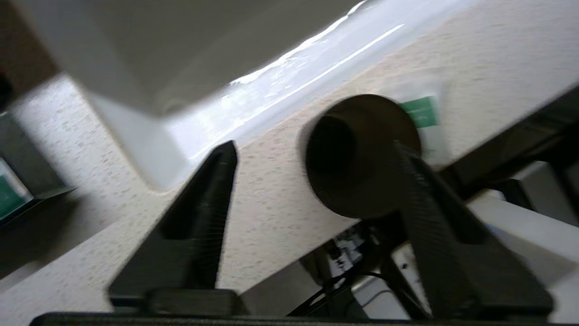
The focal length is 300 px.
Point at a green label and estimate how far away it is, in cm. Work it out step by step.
Pixel: (419, 107)
Opposite edges: (415, 99), (422, 127)
Size in the image = √((422 - 415)² + (127 - 99)²) = 29 px
True size ≈ 2.7 cm
Distance from the camera = focal length · true size / size in the image = 300 · 2.7 / 29 = 27.9 cm
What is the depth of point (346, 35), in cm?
41.0
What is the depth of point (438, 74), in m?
0.288
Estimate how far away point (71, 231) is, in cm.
27.8
